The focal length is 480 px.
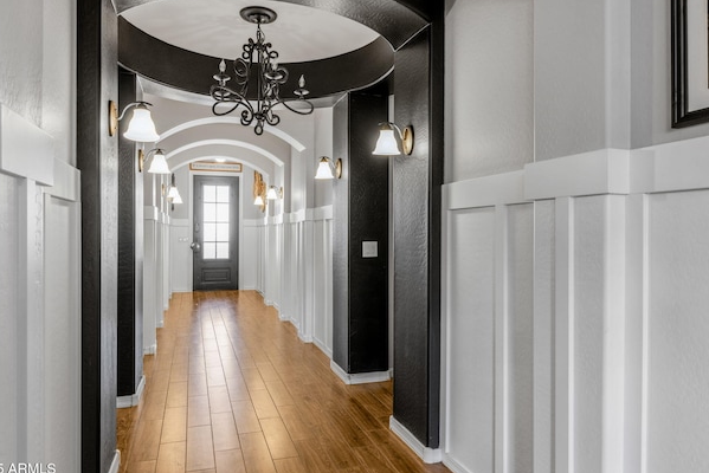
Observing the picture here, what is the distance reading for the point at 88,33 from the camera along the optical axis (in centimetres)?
219

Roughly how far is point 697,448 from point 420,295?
1.66 metres

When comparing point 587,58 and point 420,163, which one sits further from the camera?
point 420,163

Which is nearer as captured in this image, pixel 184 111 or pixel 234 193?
pixel 184 111

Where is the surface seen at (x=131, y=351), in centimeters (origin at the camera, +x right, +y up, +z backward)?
(-176, -91, -375)

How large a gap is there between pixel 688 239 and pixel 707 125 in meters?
0.32

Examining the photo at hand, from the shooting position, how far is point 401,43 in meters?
3.13

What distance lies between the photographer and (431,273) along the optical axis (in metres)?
2.79

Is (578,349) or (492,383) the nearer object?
(578,349)

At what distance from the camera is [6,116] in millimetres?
1087

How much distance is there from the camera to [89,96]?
7.17ft

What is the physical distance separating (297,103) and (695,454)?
415 cm

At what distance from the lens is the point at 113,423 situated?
8.57 ft

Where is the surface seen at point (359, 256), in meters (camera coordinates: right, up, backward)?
(0.04, -0.18, -4.35)

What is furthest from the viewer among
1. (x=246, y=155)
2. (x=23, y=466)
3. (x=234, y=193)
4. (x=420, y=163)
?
(x=234, y=193)

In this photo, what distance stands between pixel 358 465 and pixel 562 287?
5.69 ft

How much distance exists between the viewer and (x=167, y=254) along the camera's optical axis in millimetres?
8336

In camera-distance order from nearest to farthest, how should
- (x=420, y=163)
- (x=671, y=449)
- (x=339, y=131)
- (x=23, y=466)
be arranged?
(x=23, y=466)
(x=671, y=449)
(x=420, y=163)
(x=339, y=131)

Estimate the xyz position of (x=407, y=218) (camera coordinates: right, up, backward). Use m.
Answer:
(0.34, 0.12, -3.08)

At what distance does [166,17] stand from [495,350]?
10.3 ft

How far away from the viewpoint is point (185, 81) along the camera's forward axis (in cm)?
412

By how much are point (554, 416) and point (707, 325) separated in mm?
610

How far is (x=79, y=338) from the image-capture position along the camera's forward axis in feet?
7.04
